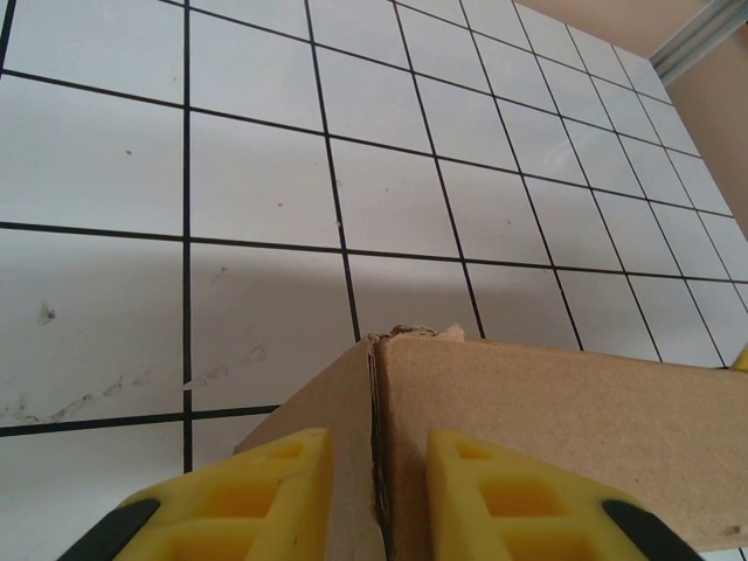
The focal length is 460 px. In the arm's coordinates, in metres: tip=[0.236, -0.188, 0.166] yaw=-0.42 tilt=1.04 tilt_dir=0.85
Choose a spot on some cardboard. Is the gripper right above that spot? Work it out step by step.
Cardboard: pixel (652, 429)
Spot straight below the gripper: (376, 452)
Offset right in the picture ≈ 0.088 m
Offset up in the picture ≈ 0.012 m
Picture right, in the arm's axes = (cos(yaw), sin(yaw)) = (cos(-0.42), sin(-0.42)) = (0.913, -0.408)
Picture up, in the arm's axes = (-sin(yaw), cos(yaw)) = (0.408, 0.913)
Move = offset right * picture right + offset up * picture up = 0.088 * (0.913, -0.408) + 0.012 * (0.408, 0.913) = (0.085, -0.025) m
New position = tip + move = (0.236, -0.188) + (0.085, -0.025) = (0.321, -0.213) m
Length of the move = sqrt(0.085^2 + (-0.025)^2) = 0.089 m
Lined up (within 0.02 m)? 0.089 >= 0.02, so no
